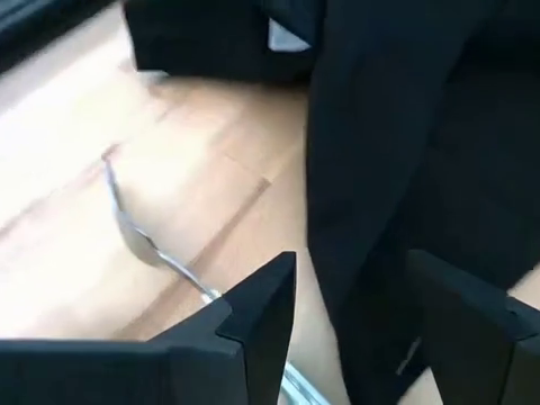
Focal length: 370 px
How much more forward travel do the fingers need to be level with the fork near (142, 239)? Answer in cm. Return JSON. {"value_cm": 4.9}
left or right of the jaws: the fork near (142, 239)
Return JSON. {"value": "left"}
